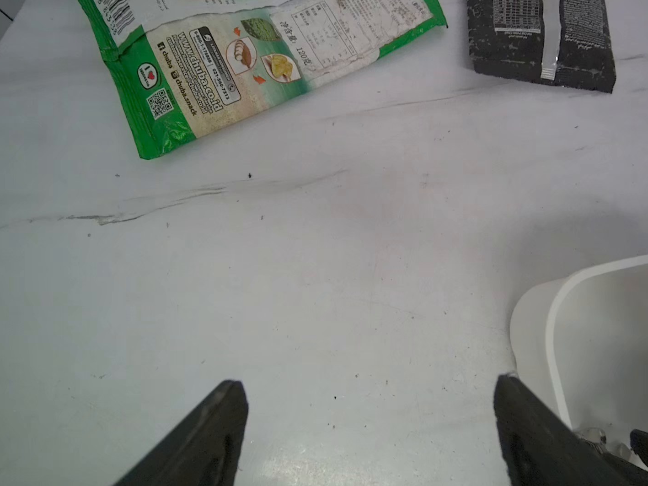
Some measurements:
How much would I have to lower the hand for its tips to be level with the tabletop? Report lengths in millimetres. I'd estimate 148 millimeters.
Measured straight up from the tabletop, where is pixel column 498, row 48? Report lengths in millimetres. Its height is 16 millimeters.
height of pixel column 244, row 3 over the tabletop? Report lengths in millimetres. It's 16 millimeters up.
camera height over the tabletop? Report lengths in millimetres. It's 251 millimeters up.
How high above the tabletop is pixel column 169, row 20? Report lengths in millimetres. Its height is 25 millimeters.
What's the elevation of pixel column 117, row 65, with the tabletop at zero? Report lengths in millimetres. Its height is 15 millimeters.
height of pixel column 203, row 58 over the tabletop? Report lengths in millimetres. Its height is 22 millimeters.
